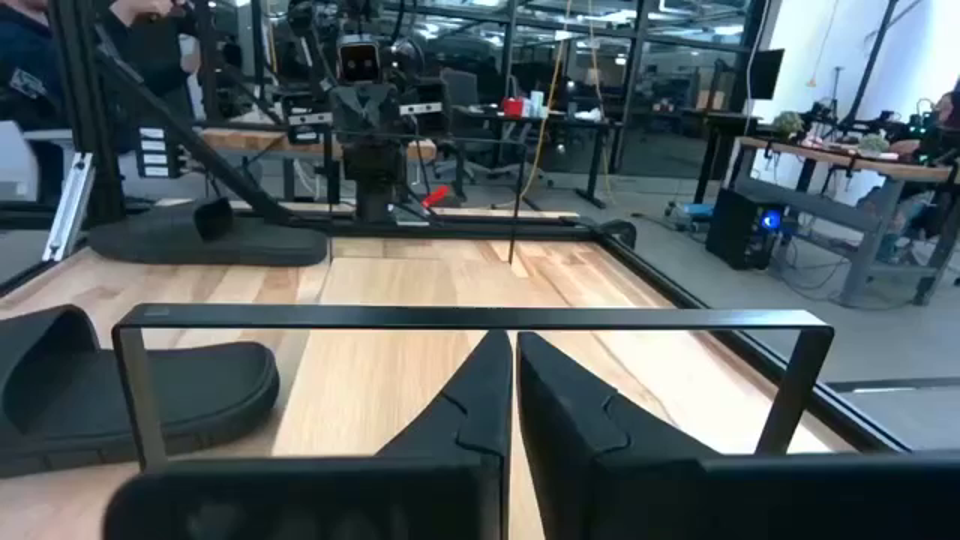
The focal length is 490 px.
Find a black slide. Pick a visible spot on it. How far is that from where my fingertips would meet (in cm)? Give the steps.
Where the fingertips would meet: pixel (524, 350), depth ≈ 10.9 cm
Black slide: pixel (188, 233), depth ≈ 57.8 cm
Ahead = object depth - fingertip depth = 57.8 - 10.9 = 46.9 cm
Right of the fingertips ≈ -35.5 cm
Down from the fingertips ≈ -5.8 cm
Distance = √(ahead² + right² + down²) = √(46.9² + (-35.5)² + (-5.8)²) = 59.1 cm
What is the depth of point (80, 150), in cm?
63.0
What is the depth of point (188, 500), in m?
0.036
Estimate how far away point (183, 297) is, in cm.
51.5
